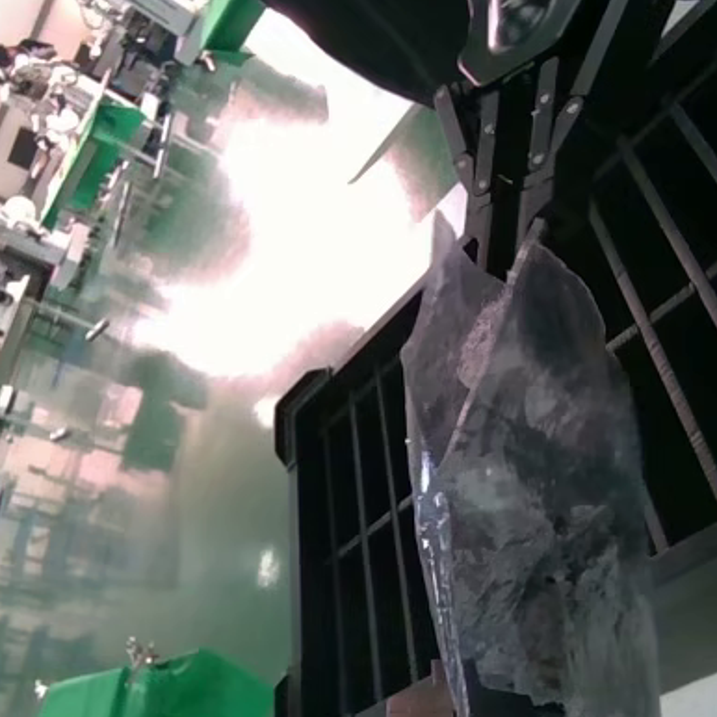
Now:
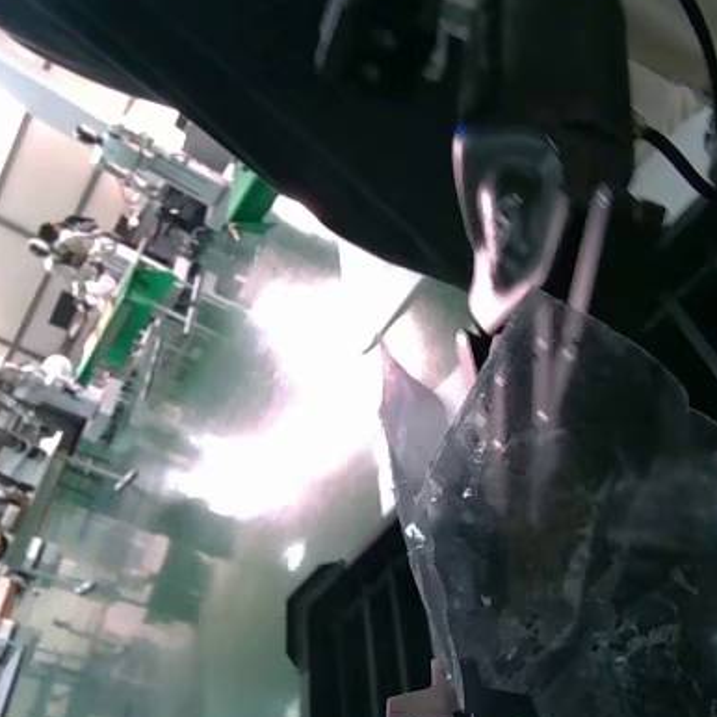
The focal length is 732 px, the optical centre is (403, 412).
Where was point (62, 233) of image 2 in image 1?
[17, 58]
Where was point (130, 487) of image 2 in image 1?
[102, 336]
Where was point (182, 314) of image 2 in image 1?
[152, 157]
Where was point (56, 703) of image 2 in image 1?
[36, 544]
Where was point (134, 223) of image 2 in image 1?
[97, 53]
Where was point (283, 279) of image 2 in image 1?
[258, 122]
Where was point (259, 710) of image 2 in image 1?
[234, 555]
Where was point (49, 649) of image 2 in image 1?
[25, 493]
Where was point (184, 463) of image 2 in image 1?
[157, 315]
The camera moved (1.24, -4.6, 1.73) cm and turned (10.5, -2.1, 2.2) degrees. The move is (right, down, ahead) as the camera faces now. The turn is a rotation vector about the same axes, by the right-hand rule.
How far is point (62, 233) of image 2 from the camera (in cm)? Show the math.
Same point in image 1: (17, 58)
Lens distortion: small
Corrected for the turn = (17, 58) rotated by (-10.5, 2.1, -2.2) degrees = (64, 229)
Shift in y = 229 − 233 = -4 px, too small to triangulate
Estimated depth ≈ 654.3 cm
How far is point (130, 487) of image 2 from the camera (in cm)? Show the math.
Same point in image 1: (102, 336)
Lens distortion: small
Corrected for the turn = (102, 336) rotated by (-10.5, 2.1, -2.2) degrees = (133, 482)
Shift in y = 482 − 487 = -5 px, too small to triangulate
Estimated depth ≈ 602.4 cm
